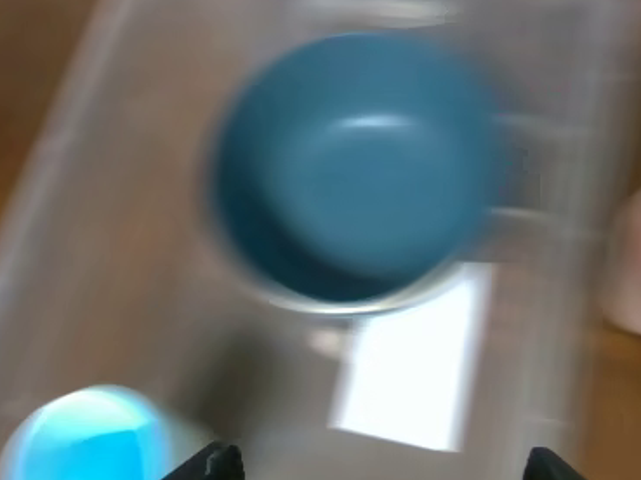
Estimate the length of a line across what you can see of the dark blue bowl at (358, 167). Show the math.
Real size ≈ 16.7 cm
Opposite edges: (212, 167), (504, 167)
Size in the image = 504 - 212 = 292 px
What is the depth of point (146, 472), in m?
0.266
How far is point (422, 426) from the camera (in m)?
0.351
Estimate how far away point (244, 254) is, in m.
0.313
